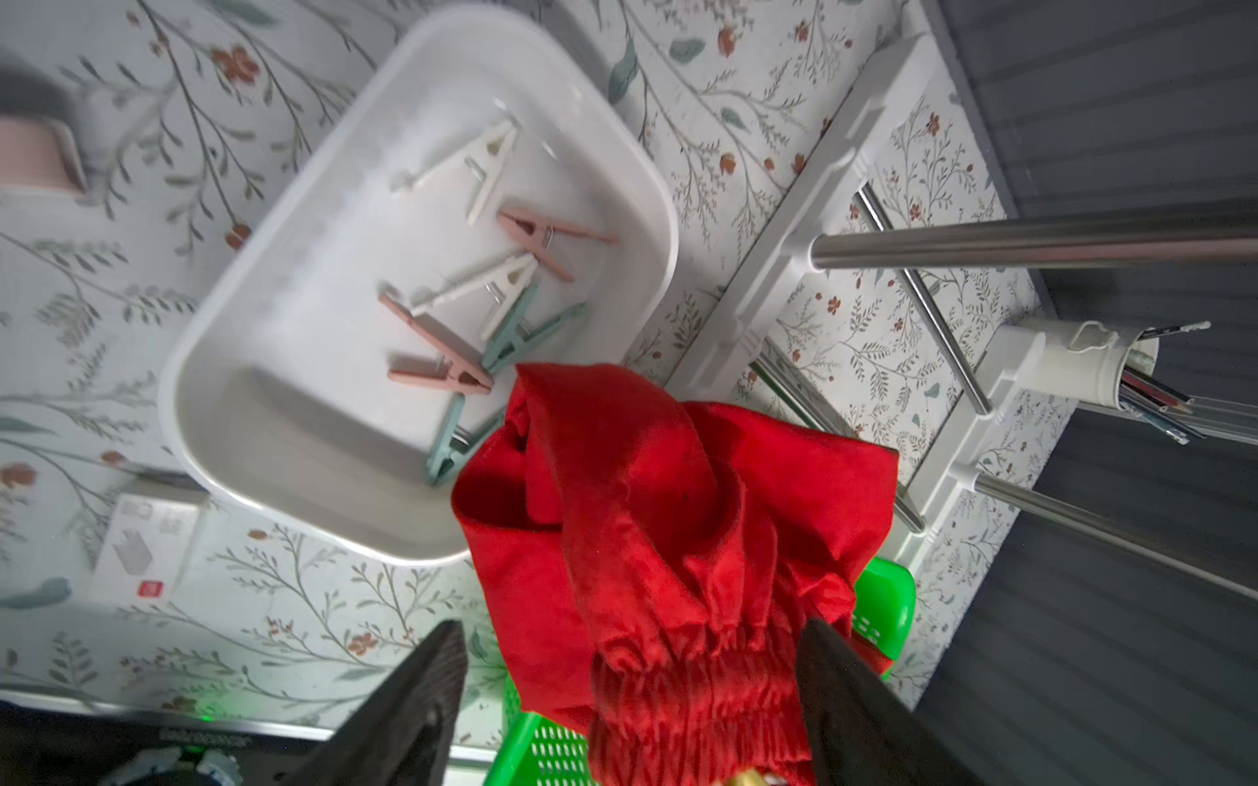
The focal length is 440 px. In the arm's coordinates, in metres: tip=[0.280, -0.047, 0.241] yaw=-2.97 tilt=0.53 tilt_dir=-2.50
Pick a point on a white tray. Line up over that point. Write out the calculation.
White tray: at (290, 427)
Where the gripper would land: (470, 402)
Offset right in the image ≈ -0.094 m
Offset up in the image ≈ -0.002 m
Image right, in the arm's axes = (cos(yaw), sin(yaw)) = (cos(-2.97), sin(-2.97)) = (-0.985, -0.171)
Image up, in the arm's axes = (-sin(yaw), cos(yaw)) = (0.171, -0.985)
Move = offset right × image right + offset up × image up = -0.094 × (-0.985, -0.171) + (-0.002) × (0.171, -0.985) = (0.092, 0.018) m
Target = tip + move = (0.280, -0.047) + (0.092, 0.018) = (0.372, -0.029) m
Distance to move = √(0.092² + 0.018²) = 0.094 m
Lined up already (within 0.02 m)? 0.094 ≥ 0.02, so no
